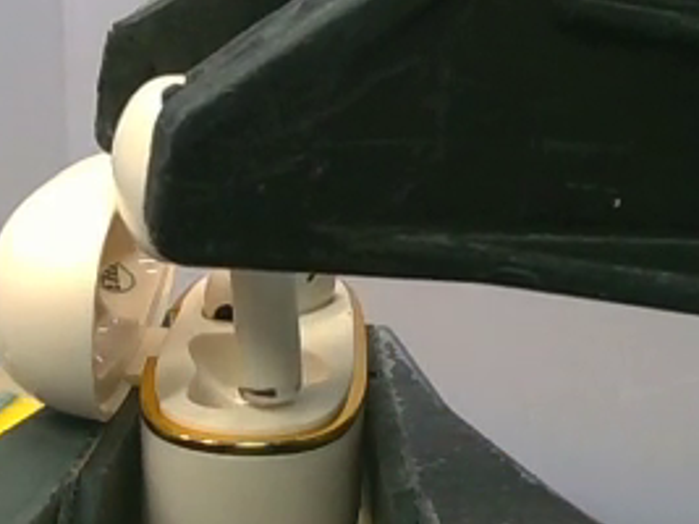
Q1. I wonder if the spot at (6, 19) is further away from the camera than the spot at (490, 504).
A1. yes

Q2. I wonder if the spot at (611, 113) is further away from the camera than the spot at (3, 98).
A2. no

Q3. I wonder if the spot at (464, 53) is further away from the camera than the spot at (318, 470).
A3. no

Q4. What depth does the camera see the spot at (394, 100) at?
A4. 79 mm

